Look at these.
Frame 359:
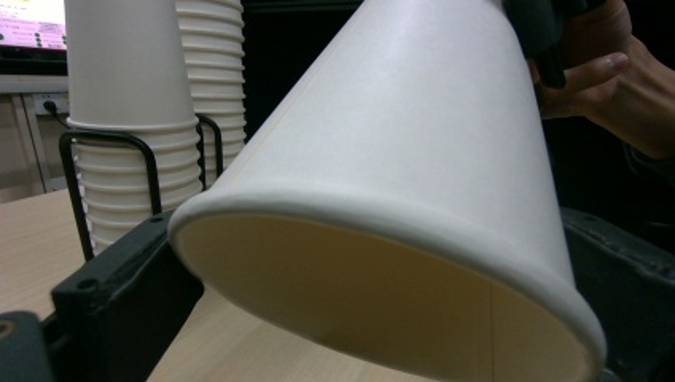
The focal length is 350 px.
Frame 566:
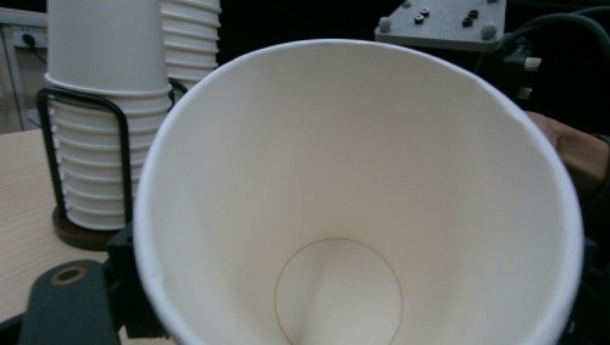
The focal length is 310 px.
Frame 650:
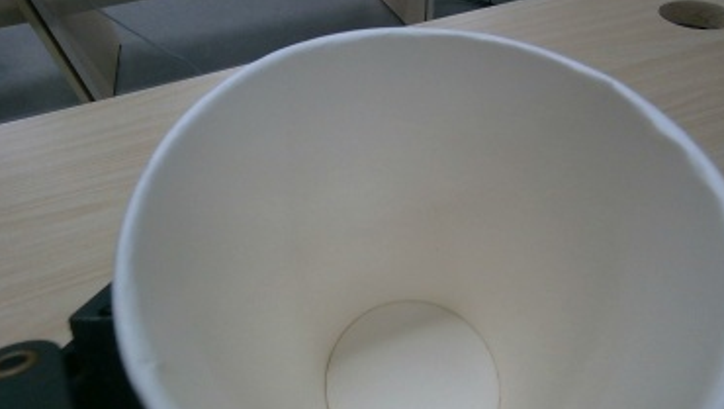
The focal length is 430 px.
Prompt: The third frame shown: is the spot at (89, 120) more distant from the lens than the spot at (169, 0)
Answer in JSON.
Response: {"answer": false}

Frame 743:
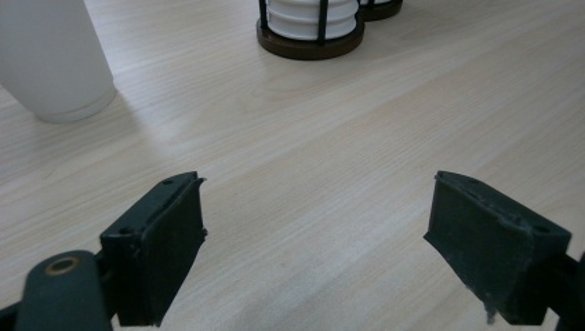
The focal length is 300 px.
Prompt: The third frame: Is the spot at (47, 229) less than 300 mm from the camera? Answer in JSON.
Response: {"answer": true}

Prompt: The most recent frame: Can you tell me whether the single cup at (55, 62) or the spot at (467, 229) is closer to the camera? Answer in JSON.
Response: {"answer": "spot at (467, 229)"}

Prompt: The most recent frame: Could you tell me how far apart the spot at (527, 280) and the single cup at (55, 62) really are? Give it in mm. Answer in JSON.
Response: {"answer_mm": 251}

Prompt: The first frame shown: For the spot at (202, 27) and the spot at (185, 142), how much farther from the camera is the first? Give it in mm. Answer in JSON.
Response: {"answer_mm": 41}

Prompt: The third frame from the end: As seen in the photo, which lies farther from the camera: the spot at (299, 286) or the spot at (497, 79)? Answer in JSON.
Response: {"answer": "spot at (497, 79)"}

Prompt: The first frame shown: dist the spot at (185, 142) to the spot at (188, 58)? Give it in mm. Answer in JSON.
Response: {"answer_mm": 92}

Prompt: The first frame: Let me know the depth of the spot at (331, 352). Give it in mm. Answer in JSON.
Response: {"answer_mm": 229}

